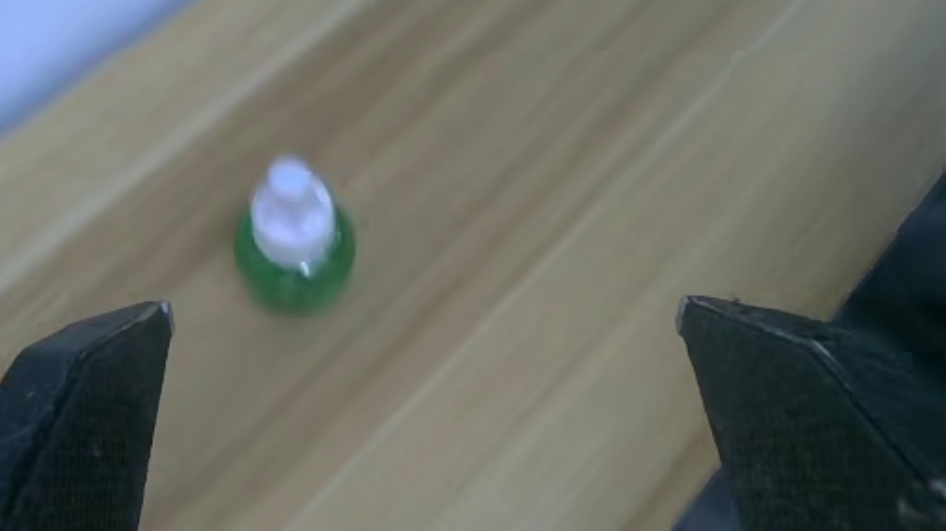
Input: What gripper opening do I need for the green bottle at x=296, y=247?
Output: ~4.9 centimetres
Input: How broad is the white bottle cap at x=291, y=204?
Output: ~3.1 centimetres
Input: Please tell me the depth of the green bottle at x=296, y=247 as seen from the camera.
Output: ~28.6 centimetres
